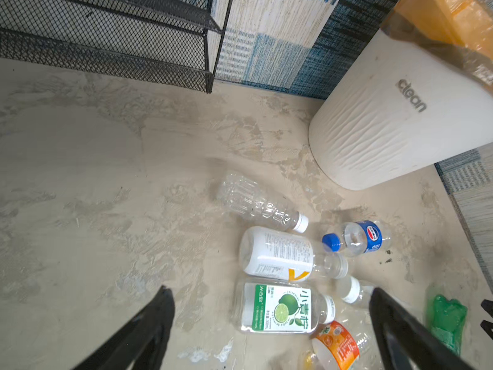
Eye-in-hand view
Input: How much more must the gripper move forward for its fingers to be level with the blue label?
Output: 254 millimetres ahead.
Input: How far does the blue label sit to either side of the jaws?
Output: Just about 193 millimetres to the right.
Input: how far do the fingers have to go forward to get to the lime-labelled bottle located at (276, 306)
Output: 127 millimetres from the fingertips.
Input: Tell me the sideways distance I'd have to cover to line up with the lime-labelled bottle located at (276, 306).
Output: Just about 3 millimetres to the right.
Input: In the gripper's own coordinates, how far up or down is the lime-labelled bottle located at (276, 306) from its approach axis?
Output: Go 199 millimetres down.
